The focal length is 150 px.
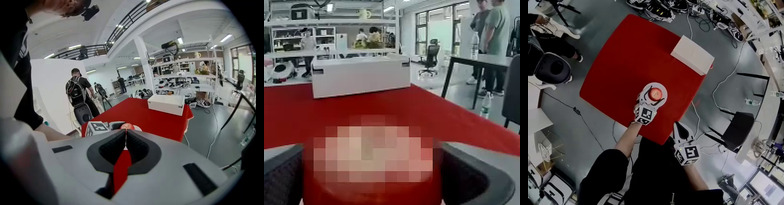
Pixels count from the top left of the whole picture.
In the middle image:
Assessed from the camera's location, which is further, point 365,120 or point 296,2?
point 296,2

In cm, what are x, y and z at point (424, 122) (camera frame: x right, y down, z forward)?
(5.2, 3.3, 24.7)

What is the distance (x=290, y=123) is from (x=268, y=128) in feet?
0.120

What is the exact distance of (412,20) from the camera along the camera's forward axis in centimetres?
526.9

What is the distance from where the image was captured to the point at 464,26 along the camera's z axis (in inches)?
156.98

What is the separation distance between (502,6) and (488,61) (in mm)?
1668

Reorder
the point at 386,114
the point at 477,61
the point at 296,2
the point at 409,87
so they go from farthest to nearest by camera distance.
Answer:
the point at 296,2 > the point at 477,61 > the point at 409,87 > the point at 386,114

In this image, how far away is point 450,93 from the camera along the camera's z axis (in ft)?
8.611

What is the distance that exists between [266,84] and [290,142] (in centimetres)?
217.3

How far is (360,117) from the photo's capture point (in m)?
0.260

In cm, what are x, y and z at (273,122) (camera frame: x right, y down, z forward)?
(-19.8, 4.3, 21.2)

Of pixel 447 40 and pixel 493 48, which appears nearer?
pixel 493 48

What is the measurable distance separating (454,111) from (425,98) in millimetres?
76

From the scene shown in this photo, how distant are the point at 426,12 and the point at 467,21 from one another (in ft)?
6.219

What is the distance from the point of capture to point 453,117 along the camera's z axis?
26.3 centimetres

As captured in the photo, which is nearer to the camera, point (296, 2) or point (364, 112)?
point (364, 112)

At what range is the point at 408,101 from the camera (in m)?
0.322

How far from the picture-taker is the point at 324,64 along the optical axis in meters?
0.298

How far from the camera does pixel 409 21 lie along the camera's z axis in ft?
17.510

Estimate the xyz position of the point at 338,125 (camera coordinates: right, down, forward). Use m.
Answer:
(-0.085, 0.038, 0.231)

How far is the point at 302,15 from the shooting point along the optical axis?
157.0cm

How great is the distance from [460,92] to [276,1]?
3.550 m

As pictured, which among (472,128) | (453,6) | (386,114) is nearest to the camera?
(472,128)
